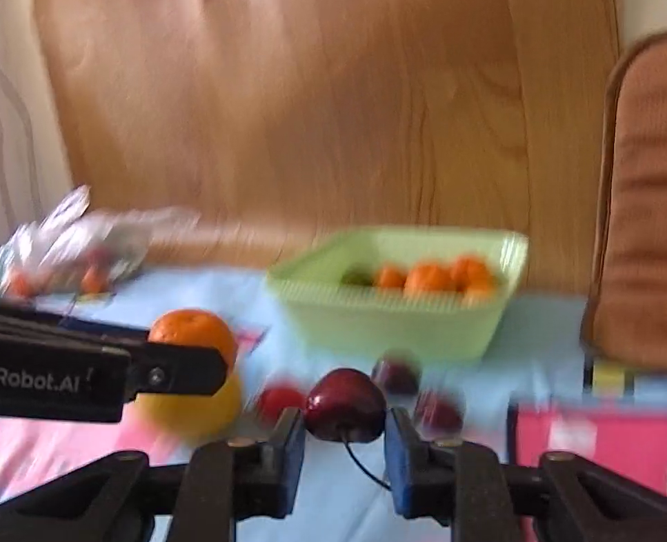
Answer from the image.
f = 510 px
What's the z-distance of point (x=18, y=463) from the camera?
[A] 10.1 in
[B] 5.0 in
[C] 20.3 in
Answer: [A] 10.1 in
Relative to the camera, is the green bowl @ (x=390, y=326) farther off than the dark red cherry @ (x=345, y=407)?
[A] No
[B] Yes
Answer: [B] Yes
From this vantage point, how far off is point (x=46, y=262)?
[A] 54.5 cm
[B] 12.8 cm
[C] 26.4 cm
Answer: [A] 54.5 cm
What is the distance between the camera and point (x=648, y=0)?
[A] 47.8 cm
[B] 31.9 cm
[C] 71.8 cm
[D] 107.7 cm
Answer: [B] 31.9 cm
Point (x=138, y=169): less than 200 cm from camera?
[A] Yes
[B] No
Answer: [A] Yes
